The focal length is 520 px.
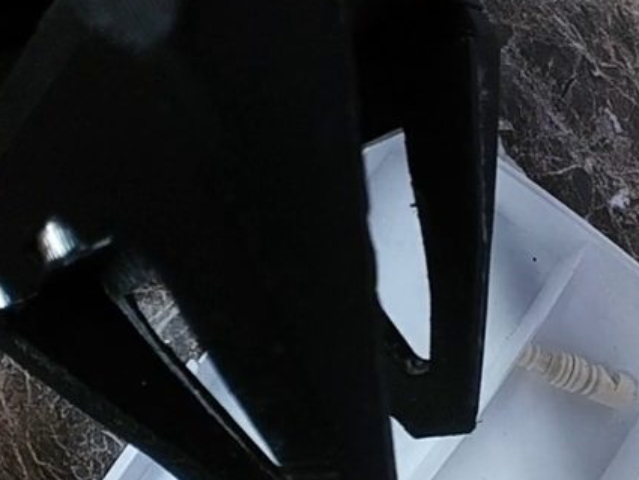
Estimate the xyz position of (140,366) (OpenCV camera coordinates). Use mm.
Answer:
(-23, 16, 63)

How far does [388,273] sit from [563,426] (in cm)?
11.1

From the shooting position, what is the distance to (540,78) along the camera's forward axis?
0.258 m

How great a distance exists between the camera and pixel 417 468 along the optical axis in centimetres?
21.0

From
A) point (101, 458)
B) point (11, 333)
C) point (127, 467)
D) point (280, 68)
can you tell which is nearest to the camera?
point (280, 68)

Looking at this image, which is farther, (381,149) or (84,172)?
(381,149)

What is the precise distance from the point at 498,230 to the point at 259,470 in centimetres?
19.7

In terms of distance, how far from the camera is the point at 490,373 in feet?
0.702

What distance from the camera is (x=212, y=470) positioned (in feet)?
0.205

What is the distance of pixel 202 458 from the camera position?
63 mm

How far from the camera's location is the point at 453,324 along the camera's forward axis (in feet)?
0.275

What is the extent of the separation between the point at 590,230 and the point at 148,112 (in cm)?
20.4

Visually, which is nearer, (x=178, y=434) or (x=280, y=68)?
(x=280, y=68)

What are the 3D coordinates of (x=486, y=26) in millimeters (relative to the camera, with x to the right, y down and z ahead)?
(27, -36, 77)

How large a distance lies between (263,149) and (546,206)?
0.640 feet

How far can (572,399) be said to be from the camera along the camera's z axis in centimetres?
21.3

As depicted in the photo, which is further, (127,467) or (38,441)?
(38,441)

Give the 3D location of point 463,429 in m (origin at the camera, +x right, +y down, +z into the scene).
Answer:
(0.027, 0.035, 0.090)

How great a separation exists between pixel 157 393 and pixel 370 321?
0.033 m

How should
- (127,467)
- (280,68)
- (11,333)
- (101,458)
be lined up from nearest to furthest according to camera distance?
(280,68), (11,333), (127,467), (101,458)

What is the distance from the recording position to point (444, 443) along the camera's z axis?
0.212 m

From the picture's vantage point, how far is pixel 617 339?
21.8cm

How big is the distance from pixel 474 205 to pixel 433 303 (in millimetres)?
18
